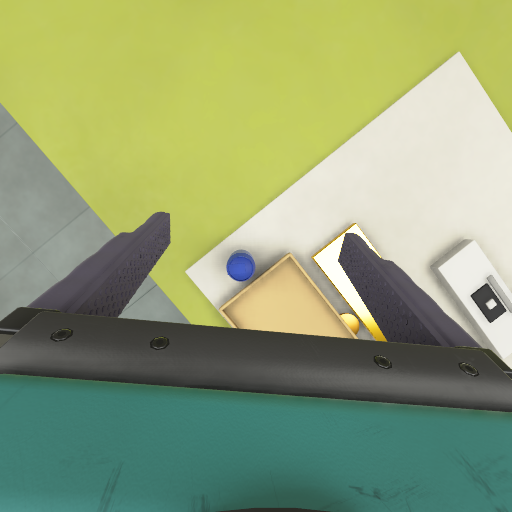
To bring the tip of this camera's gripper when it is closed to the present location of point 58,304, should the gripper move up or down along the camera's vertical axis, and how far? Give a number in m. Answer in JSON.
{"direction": "down", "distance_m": 0.030}

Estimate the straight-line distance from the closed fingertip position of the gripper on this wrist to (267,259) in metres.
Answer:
0.246

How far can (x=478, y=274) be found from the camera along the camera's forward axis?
0.449 m

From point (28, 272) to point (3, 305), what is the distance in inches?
7.01

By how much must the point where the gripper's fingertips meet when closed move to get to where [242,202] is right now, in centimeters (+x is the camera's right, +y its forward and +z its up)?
(-2.3, 23.9, 7.3)

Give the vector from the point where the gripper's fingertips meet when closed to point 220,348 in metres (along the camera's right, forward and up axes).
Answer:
(-0.010, -0.137, -0.037)

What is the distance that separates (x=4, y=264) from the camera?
114.4cm

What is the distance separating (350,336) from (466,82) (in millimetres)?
448

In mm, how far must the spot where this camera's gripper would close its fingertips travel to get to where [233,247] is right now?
243

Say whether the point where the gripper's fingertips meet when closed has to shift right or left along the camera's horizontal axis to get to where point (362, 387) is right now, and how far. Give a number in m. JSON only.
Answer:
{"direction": "right", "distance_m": 0.024}

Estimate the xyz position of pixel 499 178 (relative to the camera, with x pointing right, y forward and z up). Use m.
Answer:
(0.403, 0.458, 0.128)

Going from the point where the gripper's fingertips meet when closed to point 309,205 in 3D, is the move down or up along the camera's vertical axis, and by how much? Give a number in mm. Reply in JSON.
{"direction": "up", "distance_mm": 68}

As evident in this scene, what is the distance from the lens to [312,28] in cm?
42.8

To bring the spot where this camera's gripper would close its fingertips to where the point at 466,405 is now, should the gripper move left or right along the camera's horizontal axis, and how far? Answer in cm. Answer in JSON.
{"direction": "right", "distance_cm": 4.9}

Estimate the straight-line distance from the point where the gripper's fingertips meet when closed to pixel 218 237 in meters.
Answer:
0.251

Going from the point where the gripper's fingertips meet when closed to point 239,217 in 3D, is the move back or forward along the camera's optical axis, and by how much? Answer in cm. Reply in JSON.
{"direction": "forward", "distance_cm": 24.1}

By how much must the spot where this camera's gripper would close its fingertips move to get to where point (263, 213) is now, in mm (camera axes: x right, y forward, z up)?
(11, 238, 55)

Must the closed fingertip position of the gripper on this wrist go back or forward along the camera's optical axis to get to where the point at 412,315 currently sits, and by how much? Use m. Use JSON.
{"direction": "back", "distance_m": 0.089}

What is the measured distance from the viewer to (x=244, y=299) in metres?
0.445

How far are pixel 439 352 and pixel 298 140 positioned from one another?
1.379 ft
